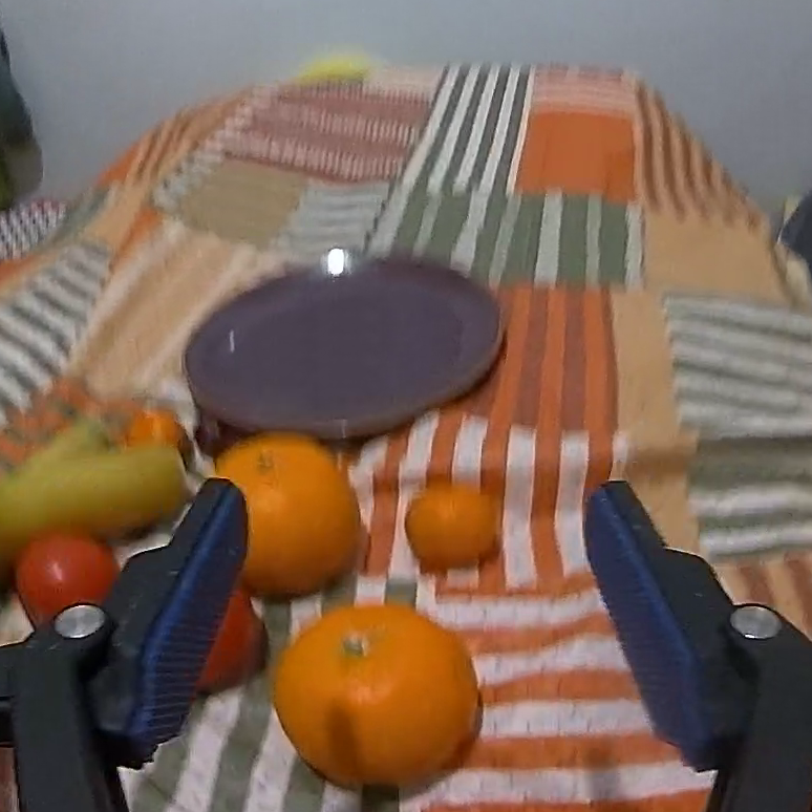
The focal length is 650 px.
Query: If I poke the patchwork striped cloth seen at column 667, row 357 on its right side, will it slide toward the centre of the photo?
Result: yes
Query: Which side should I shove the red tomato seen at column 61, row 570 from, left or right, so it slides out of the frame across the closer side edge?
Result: right
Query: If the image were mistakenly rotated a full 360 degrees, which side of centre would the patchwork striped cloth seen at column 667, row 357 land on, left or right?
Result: right
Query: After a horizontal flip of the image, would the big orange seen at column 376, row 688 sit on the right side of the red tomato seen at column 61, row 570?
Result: no
